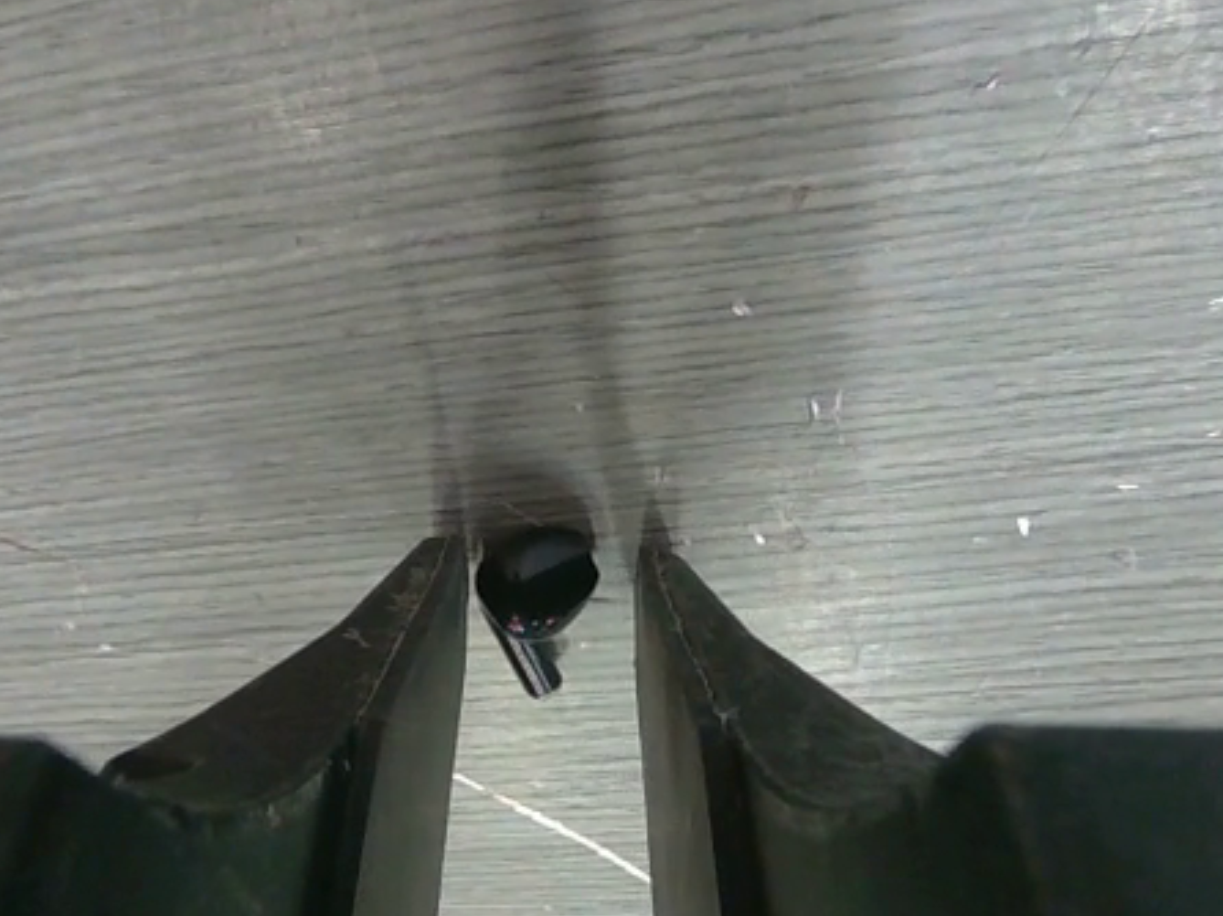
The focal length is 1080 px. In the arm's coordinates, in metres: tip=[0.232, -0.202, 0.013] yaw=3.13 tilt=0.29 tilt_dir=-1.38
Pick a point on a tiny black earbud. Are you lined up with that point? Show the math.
Tiny black earbud: pixel (538, 574)
Spot straight below the gripper: (543, 565)
Offset right in the picture ≈ 0.000 m
Offset up in the picture ≈ 0.001 m
Picture right, in the arm's axes = (cos(yaw), sin(yaw)) = (cos(3.13), sin(3.13)) = (-1.000, 0.012)
Picture up, in the arm's axes = (-sin(yaw), cos(yaw)) = (-0.012, -1.000)
Move = offset right · picture right + offset up · picture up = 0.000 · (-1.000, 0.012) + 0.001 · (-0.012, -1.000) = (0.000, -0.001) m
New position = tip + move = (0.232, -0.202) + (0.000, -0.001) = (0.232, -0.203) m
Distance to move = √(0.000² + (-0.001)²) = 0.001 m
Lined up (within 0.02 m)? 0.001 < 0.02, so yes
